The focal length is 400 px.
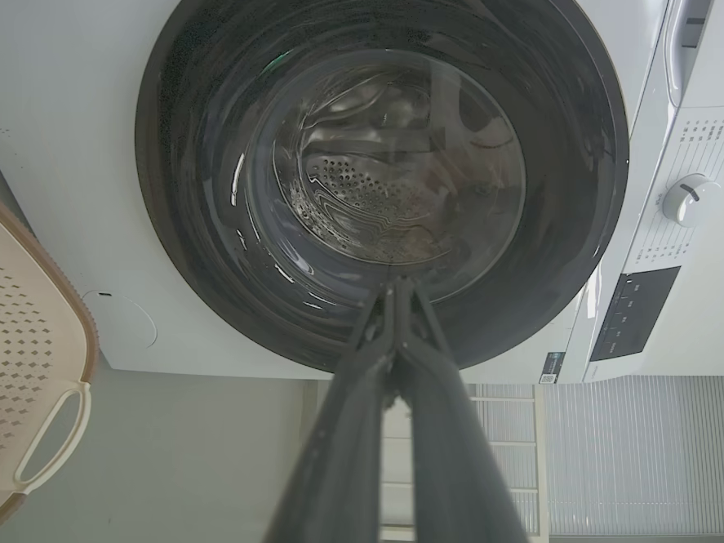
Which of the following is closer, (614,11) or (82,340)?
(614,11)

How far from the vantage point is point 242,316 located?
1.696 ft

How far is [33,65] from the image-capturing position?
41.5cm

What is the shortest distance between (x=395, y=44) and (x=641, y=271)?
0.391m

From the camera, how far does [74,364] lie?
0.476 metres

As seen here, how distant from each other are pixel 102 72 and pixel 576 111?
1.493ft

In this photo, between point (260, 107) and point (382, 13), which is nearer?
point (382, 13)

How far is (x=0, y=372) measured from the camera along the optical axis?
47.5cm

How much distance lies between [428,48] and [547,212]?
20.2cm

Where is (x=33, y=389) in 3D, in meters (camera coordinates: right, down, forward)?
(-0.360, 0.130, 0.464)

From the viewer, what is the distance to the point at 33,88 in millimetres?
430

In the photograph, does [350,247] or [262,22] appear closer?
[262,22]

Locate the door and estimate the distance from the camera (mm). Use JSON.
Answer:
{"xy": [194, 146], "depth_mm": 412}

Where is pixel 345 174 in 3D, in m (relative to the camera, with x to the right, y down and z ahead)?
(-0.021, -0.119, 0.496)

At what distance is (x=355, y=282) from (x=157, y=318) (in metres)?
0.286

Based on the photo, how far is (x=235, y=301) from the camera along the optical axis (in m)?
0.507

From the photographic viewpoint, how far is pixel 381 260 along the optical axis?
1.807 feet

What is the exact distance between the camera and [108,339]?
2.093ft
